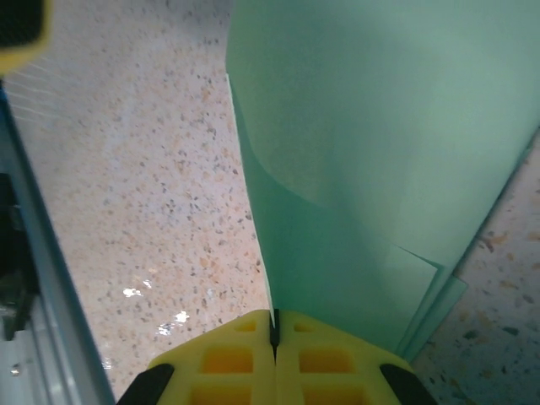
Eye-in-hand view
To aim straight at the plane at (380, 152), how far up or down in the gripper's frame should the gripper travel in mm? up: 44
